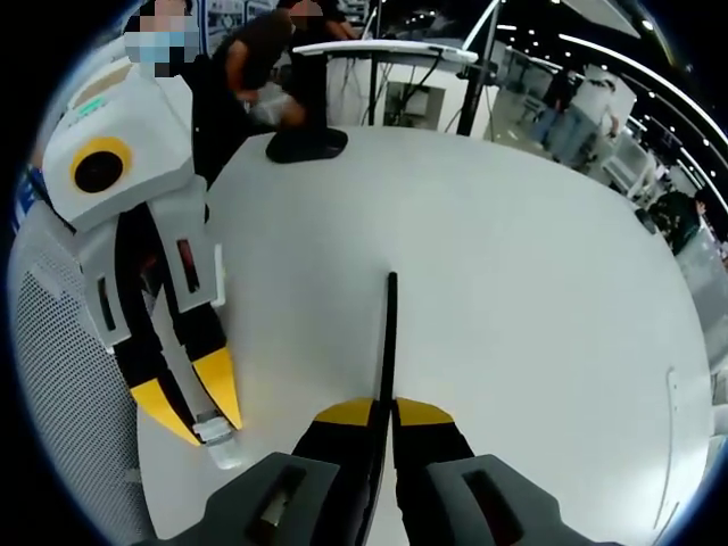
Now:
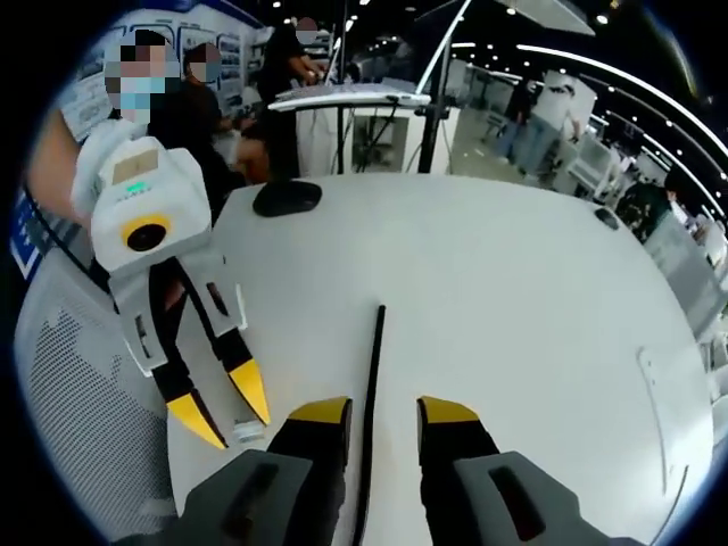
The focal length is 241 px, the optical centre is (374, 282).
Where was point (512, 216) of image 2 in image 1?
[559, 197]
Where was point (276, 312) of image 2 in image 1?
[275, 274]
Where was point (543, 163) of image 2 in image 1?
[578, 154]
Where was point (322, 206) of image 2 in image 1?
[346, 154]
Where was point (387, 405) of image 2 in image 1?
hidden
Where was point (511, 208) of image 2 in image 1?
[557, 188]
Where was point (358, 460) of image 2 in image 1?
hidden
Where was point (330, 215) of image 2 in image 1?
[354, 164]
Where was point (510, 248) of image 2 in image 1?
[558, 231]
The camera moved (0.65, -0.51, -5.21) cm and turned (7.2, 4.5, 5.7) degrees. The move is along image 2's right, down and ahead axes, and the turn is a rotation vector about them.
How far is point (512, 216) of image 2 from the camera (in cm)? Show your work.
In image 1: (559, 197)
Lens distortion: too large to triangulate
Depth ≈ 35.7 cm
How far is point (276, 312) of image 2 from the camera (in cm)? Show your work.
In image 1: (275, 274)
Lens distortion: small
Corrected for the turn = (275, 274) rotated by (-7.2, -4.5, -5.7) degrees = (253, 316)
Parallax in x = 253 - 276 = -23 px
Pixels from centre = 253 - 374 = -121 px
Depth = (focal length · move right - pixels from centre · move ahead) / parallax = (241 · 0.65 - (-121) · (-5.21)) / (-23) = (156.65 - 630.41) / (-23) = -473.76 / (-23) = 20.6 cm
